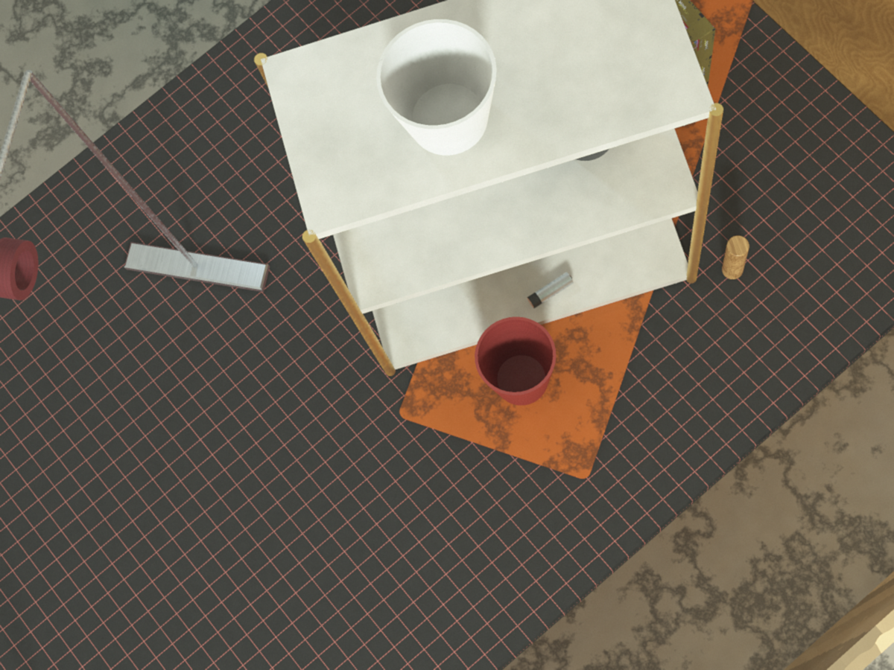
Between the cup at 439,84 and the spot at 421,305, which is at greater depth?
the spot at 421,305
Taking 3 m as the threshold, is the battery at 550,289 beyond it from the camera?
no
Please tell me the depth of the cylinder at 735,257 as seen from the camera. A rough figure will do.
roughly 1.5 m
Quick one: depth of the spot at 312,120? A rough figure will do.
roughly 1.2 m
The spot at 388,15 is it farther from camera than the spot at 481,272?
yes
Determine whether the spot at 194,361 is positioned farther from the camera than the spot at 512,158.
yes
